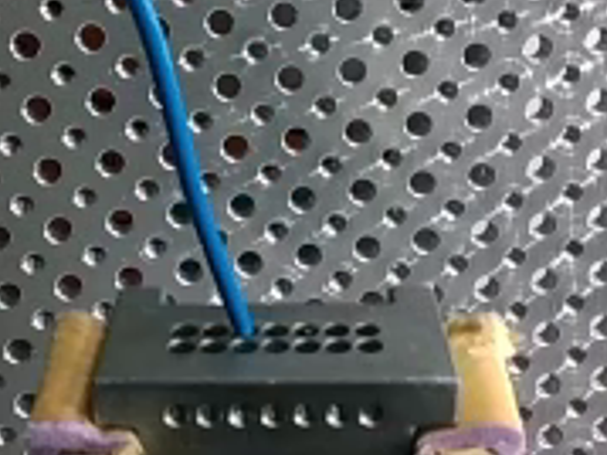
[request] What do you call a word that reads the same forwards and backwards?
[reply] It is called a palindrome.
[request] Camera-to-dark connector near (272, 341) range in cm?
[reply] 10.7 centimeters
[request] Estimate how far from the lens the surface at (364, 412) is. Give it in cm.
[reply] 10.5 centimeters
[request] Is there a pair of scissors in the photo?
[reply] No, there isn't.
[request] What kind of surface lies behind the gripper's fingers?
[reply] A shiny metal surface full of round holes is behind the fingers.
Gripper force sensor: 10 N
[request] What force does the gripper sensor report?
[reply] The gripper force sensor reports 10 N.
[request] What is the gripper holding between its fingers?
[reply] It is holding a dark connector block with rows of small holes.
